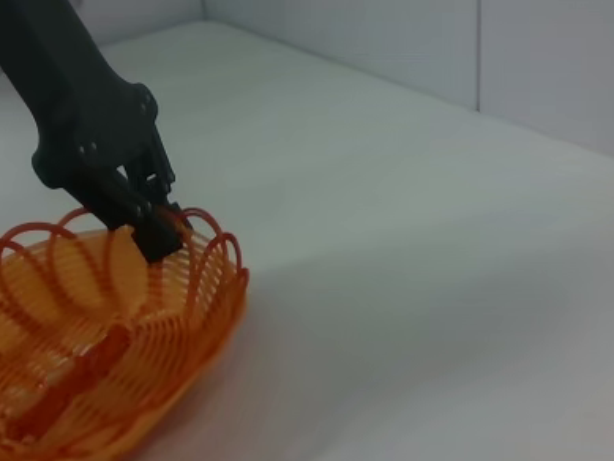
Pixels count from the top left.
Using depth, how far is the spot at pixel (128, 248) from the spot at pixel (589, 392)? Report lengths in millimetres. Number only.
208
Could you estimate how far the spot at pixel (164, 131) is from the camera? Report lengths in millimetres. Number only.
699
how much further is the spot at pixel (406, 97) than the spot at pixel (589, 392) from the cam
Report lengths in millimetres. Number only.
313
